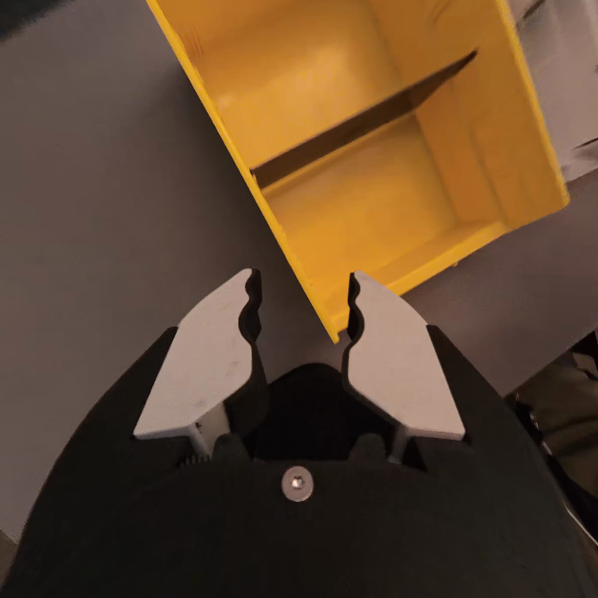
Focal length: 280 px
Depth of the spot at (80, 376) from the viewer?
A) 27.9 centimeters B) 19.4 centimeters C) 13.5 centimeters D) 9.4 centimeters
A) 27.9 centimeters
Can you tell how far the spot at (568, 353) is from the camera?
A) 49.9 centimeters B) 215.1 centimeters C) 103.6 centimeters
A) 49.9 centimeters
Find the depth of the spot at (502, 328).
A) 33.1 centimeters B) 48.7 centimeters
A) 33.1 centimeters
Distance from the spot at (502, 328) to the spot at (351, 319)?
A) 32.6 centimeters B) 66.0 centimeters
A) 32.6 centimeters
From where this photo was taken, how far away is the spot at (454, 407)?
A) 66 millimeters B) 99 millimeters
A) 66 millimeters
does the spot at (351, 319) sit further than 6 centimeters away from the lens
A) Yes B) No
A) Yes
